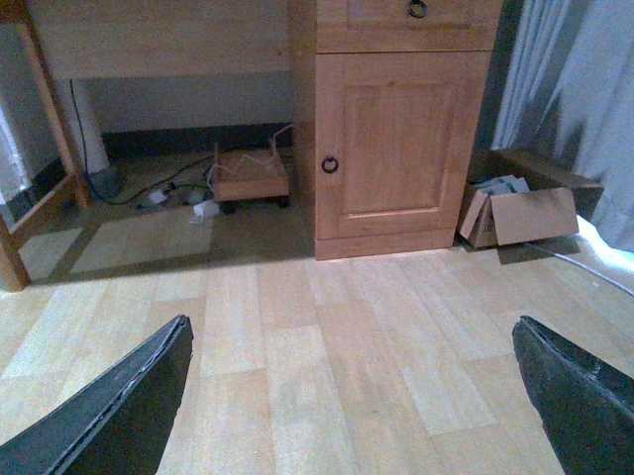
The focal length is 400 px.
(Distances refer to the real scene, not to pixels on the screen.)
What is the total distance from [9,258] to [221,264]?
532mm

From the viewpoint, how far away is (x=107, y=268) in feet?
3.599

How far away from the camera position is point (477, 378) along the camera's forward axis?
760 mm

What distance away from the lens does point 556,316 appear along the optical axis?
891 millimetres

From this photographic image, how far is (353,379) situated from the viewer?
0.760 m

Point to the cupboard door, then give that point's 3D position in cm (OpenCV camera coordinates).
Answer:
(401, 139), at (19.9, -24.3, 92.7)

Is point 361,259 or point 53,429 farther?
point 361,259

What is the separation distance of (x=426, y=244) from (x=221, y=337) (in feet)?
1.907

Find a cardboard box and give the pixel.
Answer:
[521,207]

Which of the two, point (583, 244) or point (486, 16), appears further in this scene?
point (583, 244)

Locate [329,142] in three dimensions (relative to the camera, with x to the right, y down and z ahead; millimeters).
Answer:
(28, -231, 908)

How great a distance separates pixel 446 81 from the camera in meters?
0.886

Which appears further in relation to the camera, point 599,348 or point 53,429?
point 599,348

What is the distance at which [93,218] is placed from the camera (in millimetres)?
1372

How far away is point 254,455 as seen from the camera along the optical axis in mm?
629

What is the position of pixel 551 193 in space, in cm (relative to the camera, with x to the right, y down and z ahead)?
(55.5, -11.6, 92.9)

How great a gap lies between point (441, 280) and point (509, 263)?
209mm

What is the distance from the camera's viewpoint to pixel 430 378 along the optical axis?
76.0 cm

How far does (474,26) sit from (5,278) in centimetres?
128.4
